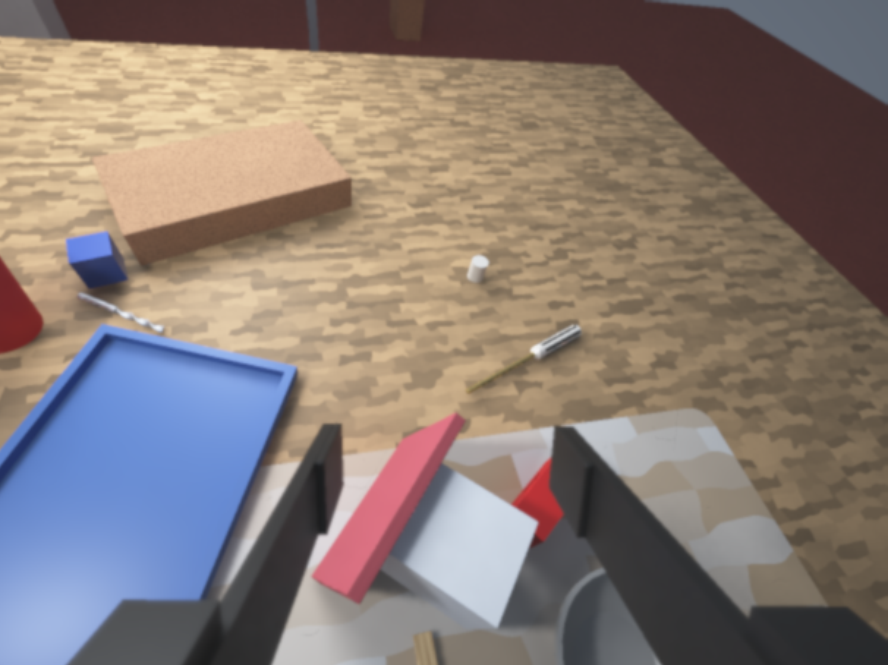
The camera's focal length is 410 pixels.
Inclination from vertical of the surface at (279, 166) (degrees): 90°
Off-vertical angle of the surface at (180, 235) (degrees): 0°
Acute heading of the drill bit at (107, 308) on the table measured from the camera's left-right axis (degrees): 19°
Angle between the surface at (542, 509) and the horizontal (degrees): 0°
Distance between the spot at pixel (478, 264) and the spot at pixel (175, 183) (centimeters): 32.1 cm
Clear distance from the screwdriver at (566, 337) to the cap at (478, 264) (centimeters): 9.7 cm
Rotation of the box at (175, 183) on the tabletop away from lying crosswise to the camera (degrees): 36°
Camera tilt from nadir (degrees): 39°
